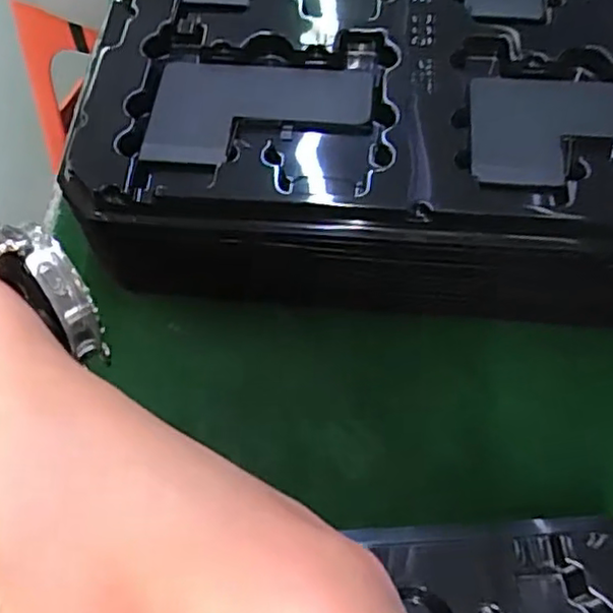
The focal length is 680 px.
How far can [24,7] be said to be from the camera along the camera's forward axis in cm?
83.2

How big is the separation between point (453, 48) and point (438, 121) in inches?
1.86

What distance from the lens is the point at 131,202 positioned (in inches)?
10.69

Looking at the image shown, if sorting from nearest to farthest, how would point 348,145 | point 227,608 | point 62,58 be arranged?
point 227,608 → point 348,145 → point 62,58

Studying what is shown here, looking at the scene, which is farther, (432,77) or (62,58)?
(62,58)

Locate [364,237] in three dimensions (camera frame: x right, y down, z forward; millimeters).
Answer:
(23, -28, 278)

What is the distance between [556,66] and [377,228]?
0.373 ft

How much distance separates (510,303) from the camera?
313 millimetres

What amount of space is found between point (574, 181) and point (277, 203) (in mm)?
116

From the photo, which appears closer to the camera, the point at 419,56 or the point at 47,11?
the point at 419,56

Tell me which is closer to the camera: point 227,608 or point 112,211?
point 227,608

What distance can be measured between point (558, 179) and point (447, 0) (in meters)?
0.11

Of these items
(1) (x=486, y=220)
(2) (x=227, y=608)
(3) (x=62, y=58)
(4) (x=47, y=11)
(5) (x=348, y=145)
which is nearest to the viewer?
(2) (x=227, y=608)

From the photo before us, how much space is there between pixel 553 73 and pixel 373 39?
81 mm

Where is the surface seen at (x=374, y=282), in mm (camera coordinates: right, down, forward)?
(30, -11, 300)

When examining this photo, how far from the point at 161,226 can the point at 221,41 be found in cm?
9.7

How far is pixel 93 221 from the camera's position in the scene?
0.909ft

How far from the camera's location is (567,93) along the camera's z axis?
0.30 metres

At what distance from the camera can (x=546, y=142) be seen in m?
0.28

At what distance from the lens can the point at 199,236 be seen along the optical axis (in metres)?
0.28

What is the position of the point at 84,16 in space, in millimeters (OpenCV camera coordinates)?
(-263, -344, 797)

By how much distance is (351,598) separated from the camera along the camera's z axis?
0.379 feet

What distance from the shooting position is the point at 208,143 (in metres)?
0.29
